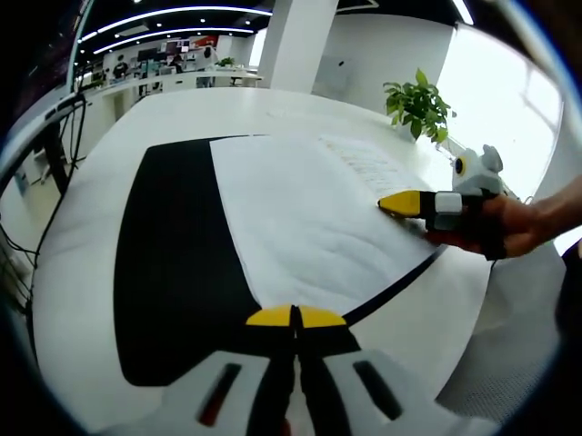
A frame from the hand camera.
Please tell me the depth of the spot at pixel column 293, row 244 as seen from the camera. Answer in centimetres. 16.2
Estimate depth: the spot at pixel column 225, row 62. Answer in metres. 3.742
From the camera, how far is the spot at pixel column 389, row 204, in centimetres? 20.3
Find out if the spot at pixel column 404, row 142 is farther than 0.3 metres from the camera yes
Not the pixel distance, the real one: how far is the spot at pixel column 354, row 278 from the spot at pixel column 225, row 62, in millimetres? 5980
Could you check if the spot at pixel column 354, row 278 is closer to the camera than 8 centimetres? no
